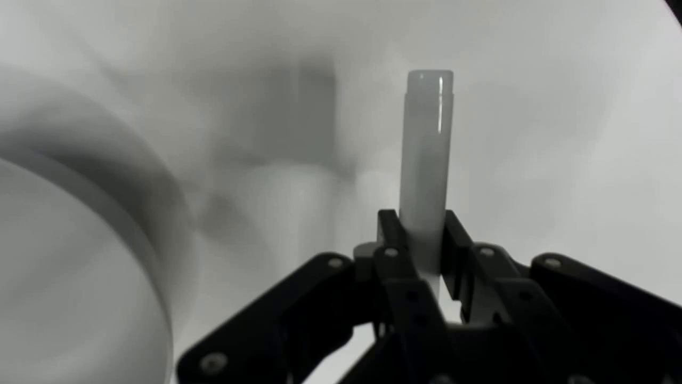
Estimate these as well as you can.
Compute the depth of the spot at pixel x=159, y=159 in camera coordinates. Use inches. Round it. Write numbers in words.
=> eight inches
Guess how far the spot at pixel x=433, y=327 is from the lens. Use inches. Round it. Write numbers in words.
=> three inches
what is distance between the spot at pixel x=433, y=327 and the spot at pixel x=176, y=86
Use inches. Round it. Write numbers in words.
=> seven inches
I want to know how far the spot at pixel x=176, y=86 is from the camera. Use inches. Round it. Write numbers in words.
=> eight inches
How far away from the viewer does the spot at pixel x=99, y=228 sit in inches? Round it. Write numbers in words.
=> eight inches
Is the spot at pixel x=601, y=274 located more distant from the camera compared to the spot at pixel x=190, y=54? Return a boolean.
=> false
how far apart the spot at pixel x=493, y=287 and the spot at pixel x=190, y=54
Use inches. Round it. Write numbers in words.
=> seven inches
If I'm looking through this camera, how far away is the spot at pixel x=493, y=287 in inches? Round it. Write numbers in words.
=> four inches
